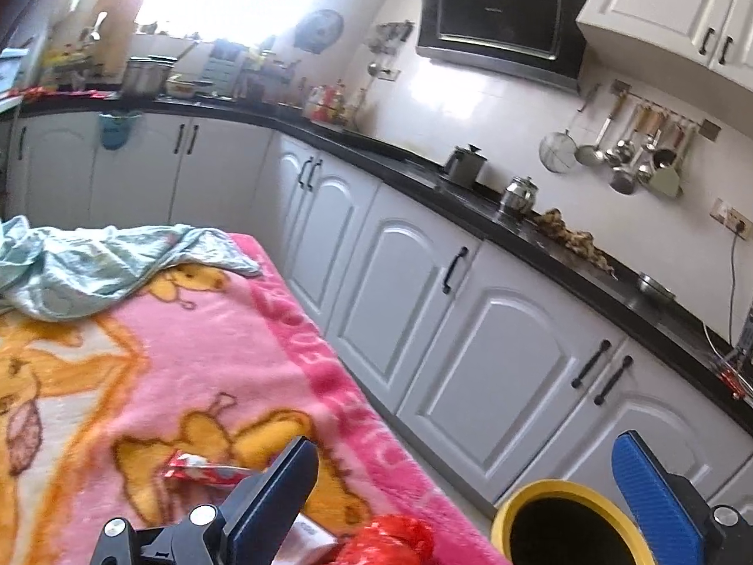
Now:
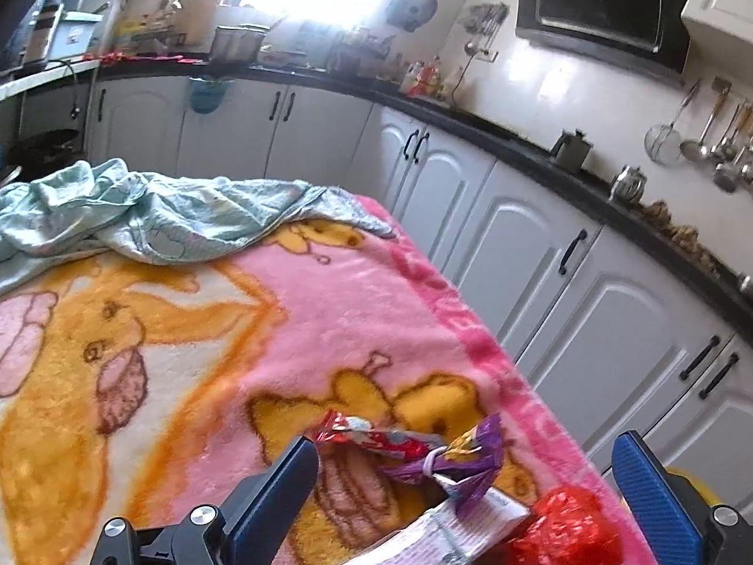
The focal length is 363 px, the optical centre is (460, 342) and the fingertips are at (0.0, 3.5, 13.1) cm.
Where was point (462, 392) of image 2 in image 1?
[297, 427]
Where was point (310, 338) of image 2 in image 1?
[166, 384]
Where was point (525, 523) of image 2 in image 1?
[333, 551]
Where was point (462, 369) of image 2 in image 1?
[304, 404]
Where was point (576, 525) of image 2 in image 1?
[364, 556]
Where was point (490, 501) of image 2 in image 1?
[299, 530]
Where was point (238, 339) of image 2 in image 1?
[109, 389]
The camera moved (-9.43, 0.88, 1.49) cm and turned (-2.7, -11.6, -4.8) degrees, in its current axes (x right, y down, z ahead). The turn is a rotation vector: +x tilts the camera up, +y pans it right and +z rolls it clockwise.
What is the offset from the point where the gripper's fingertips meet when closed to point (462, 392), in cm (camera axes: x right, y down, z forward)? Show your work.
Same point in image 1: (297, 427)
Lens distortion: too large to triangulate
Depth by eye ≈ 32.3 cm
Right of the camera = (x − centre x) × depth / focal length = (462 − 460) × 32.3 / 363 = 0.2 cm
Down from the camera = (y − centre y) × depth / focal length = (392 − 342) × 32.3 / 363 = 4.4 cm
Offset = (right, down, depth) − fingertips = (0.2, 4.4, 32.3) − (0.0, 3.5, 13.1) = (0.2, 0.9, 19.2) cm
Is that point where the fingertips would close? no
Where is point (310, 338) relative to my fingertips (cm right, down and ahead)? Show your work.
Same point in image 1: (166, 384)
Lens distortion: too large to triangulate
Depth by eye ≈ 30.2 cm
Right of the camera ≈ -13.3 cm
Down from the camera ≈ -0.4 cm
Offset = (right, down, depth) − fingertips = (-13.3, -0.4, 30.2) − (0.0, 3.5, 13.1) = (-13.3, -3.9, 17.1) cm
Is that point where the fingertips would close? no
